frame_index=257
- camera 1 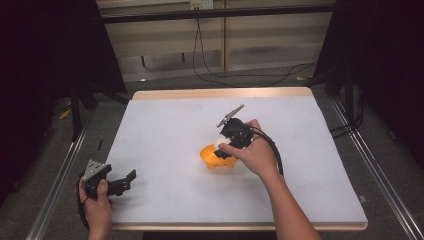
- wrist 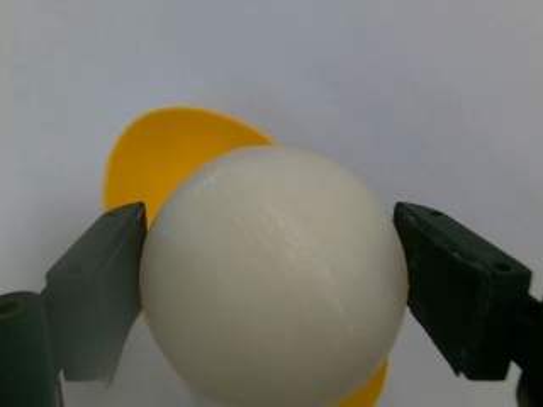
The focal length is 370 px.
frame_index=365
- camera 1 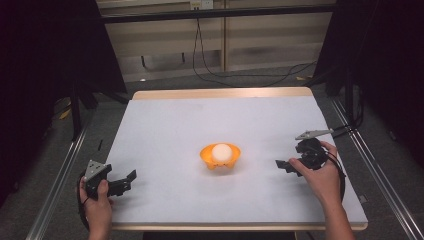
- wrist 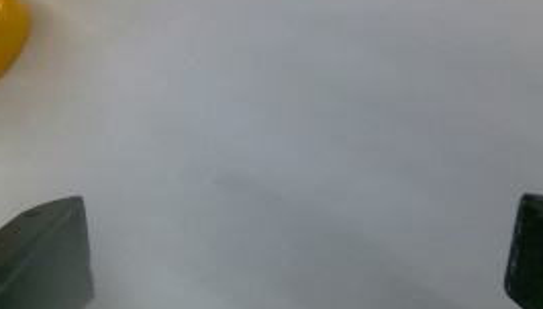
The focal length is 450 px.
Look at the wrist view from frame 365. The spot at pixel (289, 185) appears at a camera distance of 15.6 cm.
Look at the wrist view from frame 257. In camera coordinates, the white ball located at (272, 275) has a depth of 7.7 cm.
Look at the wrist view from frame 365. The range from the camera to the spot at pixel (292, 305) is 13.6 cm.
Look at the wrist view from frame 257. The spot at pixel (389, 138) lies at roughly 20.4 cm from the camera.
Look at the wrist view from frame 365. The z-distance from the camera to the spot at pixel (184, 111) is 17.5 cm.
